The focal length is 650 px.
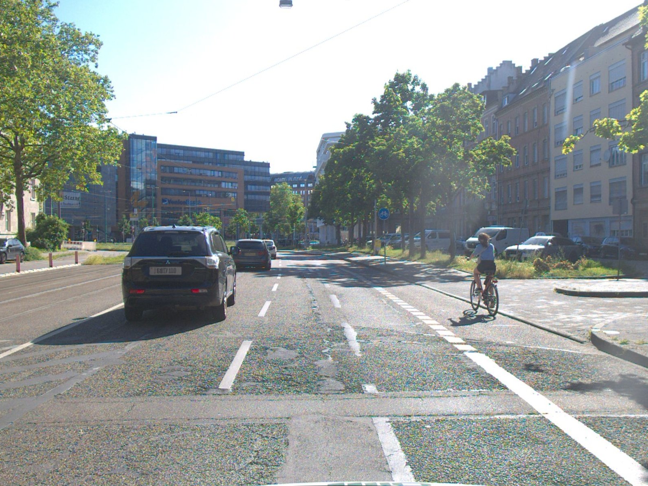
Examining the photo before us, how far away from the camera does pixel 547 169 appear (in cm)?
6060

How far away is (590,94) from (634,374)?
164 ft

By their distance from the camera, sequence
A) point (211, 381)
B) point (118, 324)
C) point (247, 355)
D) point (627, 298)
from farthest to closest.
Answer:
1. point (627, 298)
2. point (118, 324)
3. point (247, 355)
4. point (211, 381)

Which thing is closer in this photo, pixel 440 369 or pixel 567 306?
pixel 440 369

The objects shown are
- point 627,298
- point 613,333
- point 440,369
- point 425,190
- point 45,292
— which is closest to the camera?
point 440,369

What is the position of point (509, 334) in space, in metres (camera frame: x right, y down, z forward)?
(3.10, 1.46, 10.80)

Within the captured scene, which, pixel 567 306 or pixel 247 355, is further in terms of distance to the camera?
pixel 567 306

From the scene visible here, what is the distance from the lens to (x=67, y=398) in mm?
6544

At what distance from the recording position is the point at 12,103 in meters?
33.7

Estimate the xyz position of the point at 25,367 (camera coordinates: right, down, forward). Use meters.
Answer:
(-3.64, 1.45, 8.13)

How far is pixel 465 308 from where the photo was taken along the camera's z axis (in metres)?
14.6

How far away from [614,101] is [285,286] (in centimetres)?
3841

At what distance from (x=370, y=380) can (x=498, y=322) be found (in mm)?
5662

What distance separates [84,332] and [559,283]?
15.7 meters

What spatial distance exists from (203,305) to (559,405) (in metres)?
6.30

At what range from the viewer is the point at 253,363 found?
323 inches

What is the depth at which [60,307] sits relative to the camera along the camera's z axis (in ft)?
48.4

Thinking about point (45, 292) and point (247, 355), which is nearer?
point (247, 355)

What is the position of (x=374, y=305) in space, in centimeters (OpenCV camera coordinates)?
(118, 137, 1508)

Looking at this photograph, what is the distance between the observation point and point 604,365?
27.2 feet

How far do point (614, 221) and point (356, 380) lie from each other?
47.4m

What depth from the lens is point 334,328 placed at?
438 inches

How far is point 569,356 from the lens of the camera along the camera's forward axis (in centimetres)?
892
